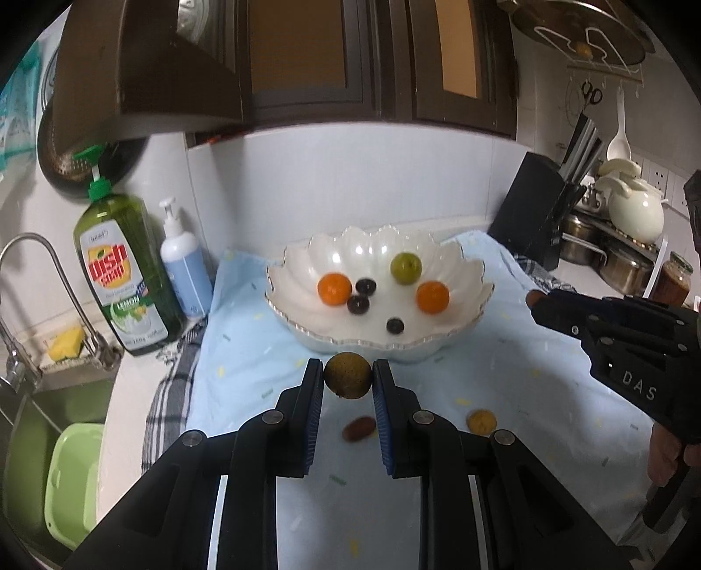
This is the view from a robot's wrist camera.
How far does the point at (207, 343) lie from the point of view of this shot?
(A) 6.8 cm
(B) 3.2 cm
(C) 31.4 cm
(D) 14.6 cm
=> (C) 31.4 cm
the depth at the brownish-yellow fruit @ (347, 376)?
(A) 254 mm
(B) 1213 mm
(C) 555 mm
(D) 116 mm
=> (D) 116 mm
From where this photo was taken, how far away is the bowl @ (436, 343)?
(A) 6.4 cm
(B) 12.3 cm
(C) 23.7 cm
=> (C) 23.7 cm
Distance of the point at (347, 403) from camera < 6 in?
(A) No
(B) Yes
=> (A) No
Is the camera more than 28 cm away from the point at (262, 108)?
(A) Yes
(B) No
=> (A) Yes
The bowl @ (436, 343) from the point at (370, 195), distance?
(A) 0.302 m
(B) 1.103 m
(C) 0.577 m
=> (A) 0.302 m
